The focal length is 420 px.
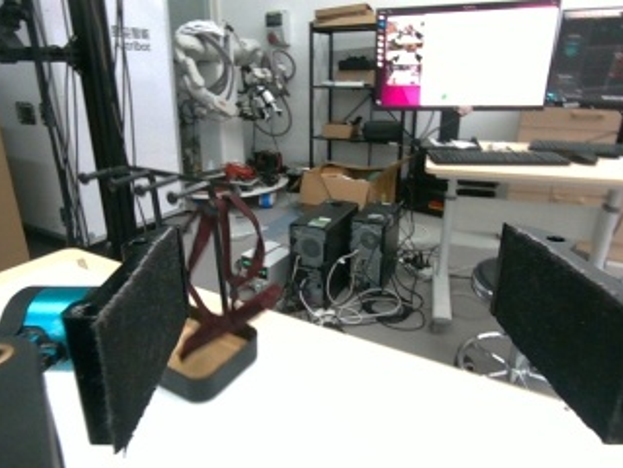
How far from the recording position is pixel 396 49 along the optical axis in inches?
63.87

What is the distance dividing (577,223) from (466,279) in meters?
0.53

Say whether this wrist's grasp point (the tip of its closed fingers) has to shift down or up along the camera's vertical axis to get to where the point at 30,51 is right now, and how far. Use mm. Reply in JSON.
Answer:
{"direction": "up", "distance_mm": 516}

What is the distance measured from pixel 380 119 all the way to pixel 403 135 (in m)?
0.42

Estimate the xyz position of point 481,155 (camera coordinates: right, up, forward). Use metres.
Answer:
(0.577, 0.268, 1.456)

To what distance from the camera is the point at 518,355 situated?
1225 mm

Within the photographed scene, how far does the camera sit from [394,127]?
9.885 ft

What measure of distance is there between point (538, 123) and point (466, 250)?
0.76m

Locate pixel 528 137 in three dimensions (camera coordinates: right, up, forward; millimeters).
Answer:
(1143, 509, 2268)

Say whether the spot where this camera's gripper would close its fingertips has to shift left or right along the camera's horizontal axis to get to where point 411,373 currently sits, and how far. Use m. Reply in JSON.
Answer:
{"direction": "right", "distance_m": 0.100}

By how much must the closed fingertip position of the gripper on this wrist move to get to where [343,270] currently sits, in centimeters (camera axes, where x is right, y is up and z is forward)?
(13.4, -15.2, 175.7)

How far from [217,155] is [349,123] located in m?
1.05

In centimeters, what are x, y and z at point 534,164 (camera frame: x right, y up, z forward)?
(72.5, 22.6, 140.2)

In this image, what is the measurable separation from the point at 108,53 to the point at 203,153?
2051 millimetres

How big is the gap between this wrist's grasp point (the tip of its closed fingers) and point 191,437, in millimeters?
317

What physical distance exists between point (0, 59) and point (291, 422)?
127.6cm

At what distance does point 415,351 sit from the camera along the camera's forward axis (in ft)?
5.00

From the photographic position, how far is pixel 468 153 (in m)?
1.51

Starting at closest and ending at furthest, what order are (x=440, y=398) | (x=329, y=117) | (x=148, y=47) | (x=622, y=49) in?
(x=440, y=398) → (x=622, y=49) → (x=148, y=47) → (x=329, y=117)

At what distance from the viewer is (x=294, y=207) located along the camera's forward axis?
3.15m

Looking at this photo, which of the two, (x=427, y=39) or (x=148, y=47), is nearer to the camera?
(x=427, y=39)

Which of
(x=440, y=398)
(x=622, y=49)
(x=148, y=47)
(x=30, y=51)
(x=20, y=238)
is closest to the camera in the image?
(x=440, y=398)

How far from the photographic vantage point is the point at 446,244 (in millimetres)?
1866

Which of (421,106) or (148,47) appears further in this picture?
(148,47)

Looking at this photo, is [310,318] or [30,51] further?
[310,318]

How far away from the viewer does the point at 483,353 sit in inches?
55.11

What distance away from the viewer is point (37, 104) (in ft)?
6.56
